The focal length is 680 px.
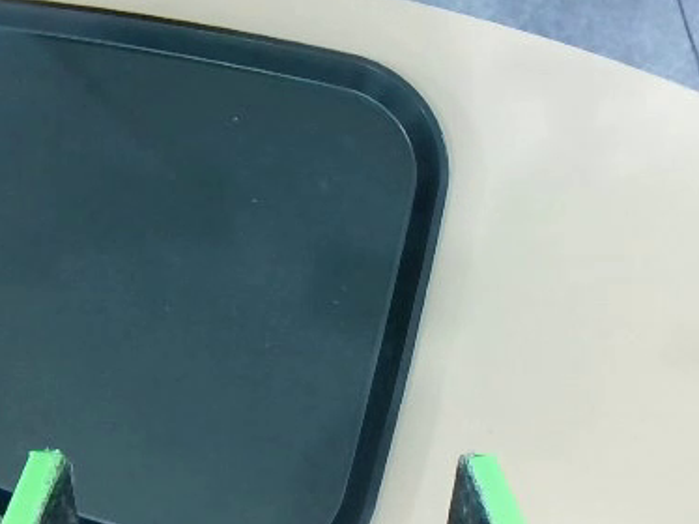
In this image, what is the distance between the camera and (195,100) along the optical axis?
0.333m

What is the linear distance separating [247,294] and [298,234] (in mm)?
38

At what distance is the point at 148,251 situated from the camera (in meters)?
0.319

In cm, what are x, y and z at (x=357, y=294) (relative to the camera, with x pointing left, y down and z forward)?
(-0.4, 1.6, 32.3)

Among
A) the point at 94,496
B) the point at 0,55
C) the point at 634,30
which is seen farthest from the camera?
the point at 634,30

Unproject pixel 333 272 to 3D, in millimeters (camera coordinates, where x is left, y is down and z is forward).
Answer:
(7, 5, 324)

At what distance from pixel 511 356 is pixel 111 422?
198 millimetres

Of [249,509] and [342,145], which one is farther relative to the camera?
[342,145]

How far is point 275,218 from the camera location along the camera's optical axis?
1.070ft

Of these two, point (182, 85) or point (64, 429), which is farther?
point (182, 85)

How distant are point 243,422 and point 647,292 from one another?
21.9cm

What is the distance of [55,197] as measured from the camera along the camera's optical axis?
321 millimetres

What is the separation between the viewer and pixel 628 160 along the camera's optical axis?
349 mm

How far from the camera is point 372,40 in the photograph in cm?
34.9

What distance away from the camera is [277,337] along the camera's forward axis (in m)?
0.317

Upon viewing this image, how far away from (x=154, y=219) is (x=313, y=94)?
102 millimetres

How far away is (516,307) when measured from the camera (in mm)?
331

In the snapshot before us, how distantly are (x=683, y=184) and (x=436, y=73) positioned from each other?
0.501 feet

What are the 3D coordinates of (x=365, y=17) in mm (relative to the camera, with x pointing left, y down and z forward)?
(-11, -132, 351)

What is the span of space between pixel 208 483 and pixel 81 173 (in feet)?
0.551

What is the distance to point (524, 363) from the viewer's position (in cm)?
32.7

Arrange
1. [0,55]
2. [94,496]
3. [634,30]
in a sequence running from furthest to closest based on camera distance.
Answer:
[634,30]
[0,55]
[94,496]
